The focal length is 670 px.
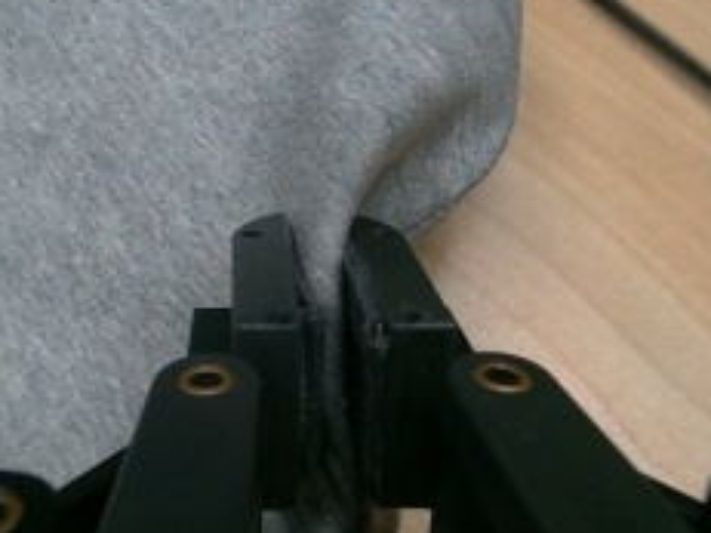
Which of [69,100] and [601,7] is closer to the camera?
[69,100]

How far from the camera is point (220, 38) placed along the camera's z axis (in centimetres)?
14.3

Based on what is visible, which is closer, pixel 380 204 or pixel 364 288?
pixel 364 288

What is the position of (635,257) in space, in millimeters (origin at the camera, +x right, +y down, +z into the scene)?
(55, -2, 144)

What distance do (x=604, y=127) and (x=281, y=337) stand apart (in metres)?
0.11

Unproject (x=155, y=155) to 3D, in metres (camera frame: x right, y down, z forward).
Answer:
(-0.039, -0.022, 0.125)

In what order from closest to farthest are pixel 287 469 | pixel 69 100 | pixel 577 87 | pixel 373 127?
1. pixel 287 469
2. pixel 373 127
3. pixel 69 100
4. pixel 577 87

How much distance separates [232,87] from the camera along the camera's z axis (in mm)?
134

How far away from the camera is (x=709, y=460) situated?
129mm

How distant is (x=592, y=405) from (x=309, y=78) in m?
0.08

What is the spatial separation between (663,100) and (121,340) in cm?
13.1

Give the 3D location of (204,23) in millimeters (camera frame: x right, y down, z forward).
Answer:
(-34, -55, 146)

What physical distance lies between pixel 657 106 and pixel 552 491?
0.416 ft

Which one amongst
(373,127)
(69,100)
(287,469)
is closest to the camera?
(287,469)

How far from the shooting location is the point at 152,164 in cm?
12.4

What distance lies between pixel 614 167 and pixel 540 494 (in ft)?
0.36

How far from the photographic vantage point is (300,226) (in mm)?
99

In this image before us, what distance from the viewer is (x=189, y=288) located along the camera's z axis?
10.8cm

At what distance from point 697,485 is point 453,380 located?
0.253 feet

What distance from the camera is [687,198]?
151 millimetres

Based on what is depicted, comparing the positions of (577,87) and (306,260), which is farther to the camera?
(577,87)

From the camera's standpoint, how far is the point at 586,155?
0.15m

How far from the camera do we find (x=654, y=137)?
0.16 meters
